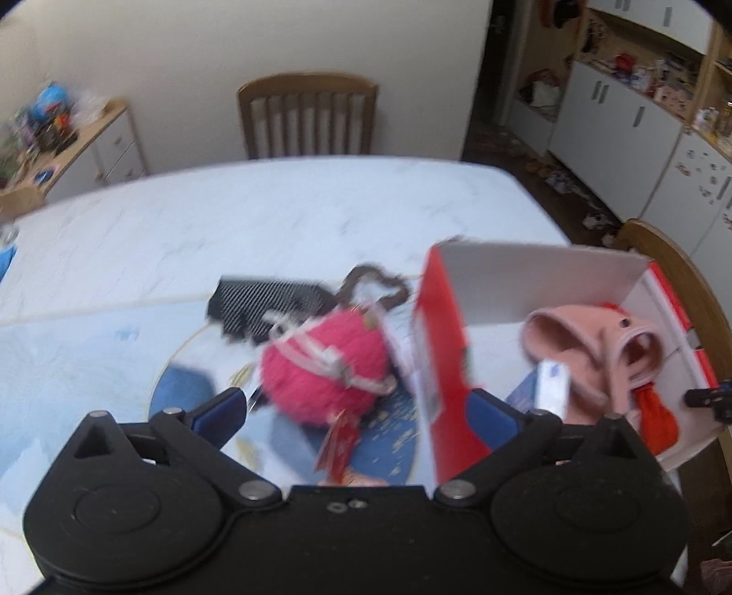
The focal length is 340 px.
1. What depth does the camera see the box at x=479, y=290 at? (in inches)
about 12.0 inches
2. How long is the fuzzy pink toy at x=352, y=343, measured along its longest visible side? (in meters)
about 0.093 meters
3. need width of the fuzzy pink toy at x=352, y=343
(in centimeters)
about 6.6 centimeters
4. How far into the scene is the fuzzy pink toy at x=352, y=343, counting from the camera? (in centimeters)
about 22.7 centimeters
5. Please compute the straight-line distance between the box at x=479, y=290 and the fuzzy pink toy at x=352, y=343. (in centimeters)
about 14.6 centimeters
